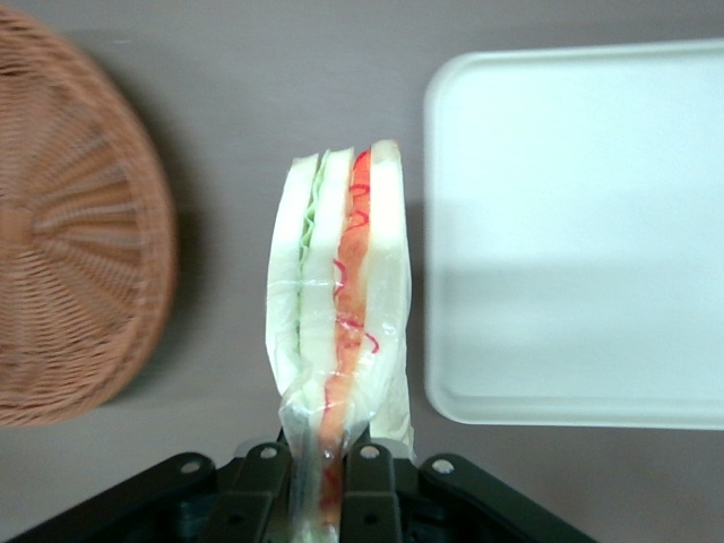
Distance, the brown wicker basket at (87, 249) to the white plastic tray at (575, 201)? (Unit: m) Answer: 0.361 metres
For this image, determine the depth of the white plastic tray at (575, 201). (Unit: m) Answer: 0.306 metres
